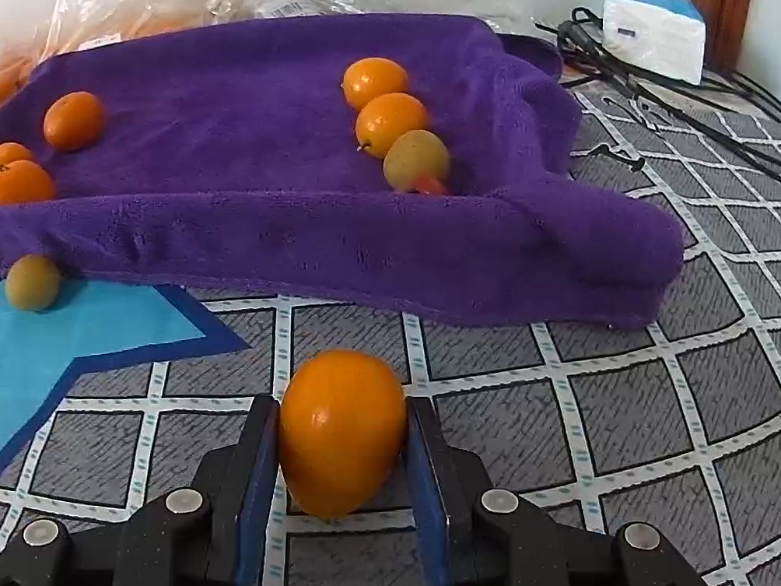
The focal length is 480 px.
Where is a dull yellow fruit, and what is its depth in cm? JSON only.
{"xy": [416, 153], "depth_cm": 18.0}
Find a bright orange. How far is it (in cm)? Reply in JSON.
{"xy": [342, 406], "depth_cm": 10.4}
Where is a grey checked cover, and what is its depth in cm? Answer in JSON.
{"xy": [705, 424], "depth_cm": 11.4}
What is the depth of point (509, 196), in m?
0.14
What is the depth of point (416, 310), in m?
0.16
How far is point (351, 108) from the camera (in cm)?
24.9
